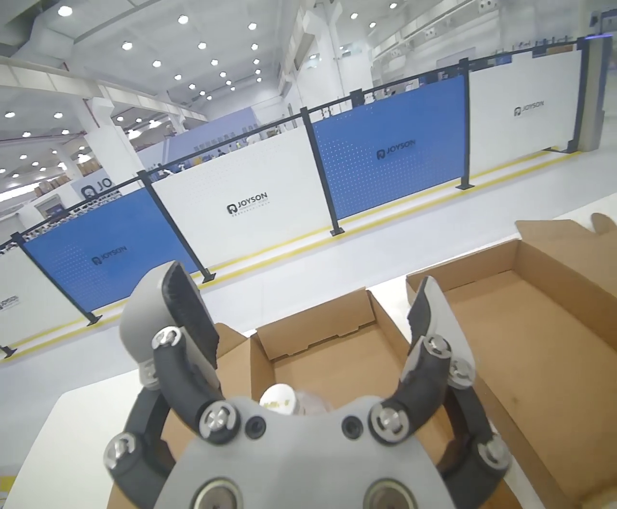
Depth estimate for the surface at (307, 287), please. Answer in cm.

Roughly 187.9 cm.

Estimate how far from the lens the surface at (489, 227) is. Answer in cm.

I'd estimate 177.3 cm.

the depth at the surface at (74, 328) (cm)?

Estimated at 259.0 cm.

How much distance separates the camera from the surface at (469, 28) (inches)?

The surface at (469, 28) sits about 100.0 in away.

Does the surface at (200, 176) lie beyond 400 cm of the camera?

No

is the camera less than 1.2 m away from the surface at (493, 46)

No

